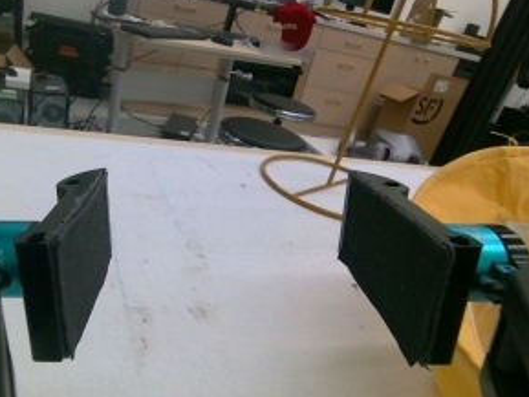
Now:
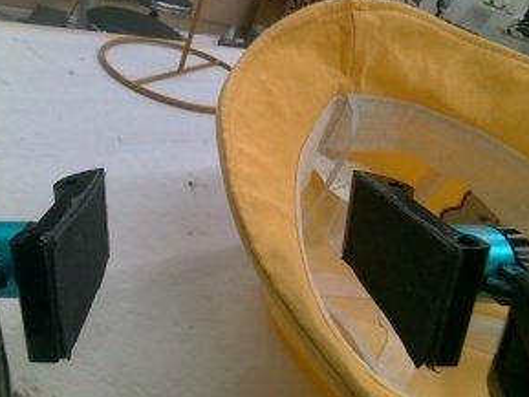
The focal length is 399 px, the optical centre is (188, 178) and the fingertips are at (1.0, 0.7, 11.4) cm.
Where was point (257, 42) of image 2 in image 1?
[426, 183]
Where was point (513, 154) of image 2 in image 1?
out of view
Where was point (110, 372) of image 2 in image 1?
out of view
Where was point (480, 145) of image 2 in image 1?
out of view
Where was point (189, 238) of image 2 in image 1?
[361, 331]
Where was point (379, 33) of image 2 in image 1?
out of view
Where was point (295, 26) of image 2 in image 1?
[456, 170]
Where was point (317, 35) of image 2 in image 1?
[475, 176]
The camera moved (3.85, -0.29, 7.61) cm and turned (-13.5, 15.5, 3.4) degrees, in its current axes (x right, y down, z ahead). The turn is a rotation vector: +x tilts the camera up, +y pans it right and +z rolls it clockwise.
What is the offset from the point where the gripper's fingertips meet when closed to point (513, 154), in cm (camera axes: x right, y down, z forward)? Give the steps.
In image 1: out of view, so can't triangulate
Depth by eye ~ 19.0 cm
Right of the camera ~ 15.7 cm
Down from the camera ~ -1.2 cm
From the fingertips = (right, down, depth) - fingertips = (15.7, -1.2, 19.0) - (1.0, 0.7, 11.4) = (14.7, -1.9, 7.6) cm
Would closing now pinch that exact spot? no
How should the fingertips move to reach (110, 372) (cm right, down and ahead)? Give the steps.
In image 1: out of view, so can't triangulate
Depth by eye ~ 13.8 cm
Right of the camera = (x - centre x) * depth / focal length = (110 - 188) * 13.8 / 399 = -2.7 cm
Down from the camera = (y - centre y) * depth / focal length = (372 - 178) * 13.8 / 399 = 6.7 cm
From the fingertips = (right, down, depth) - fingertips = (-2.7, 6.7, 13.8) - (1.0, 0.7, 11.4) = (-3.7, 6.0, 2.4) cm
Would closing now pinch that exact spot? no
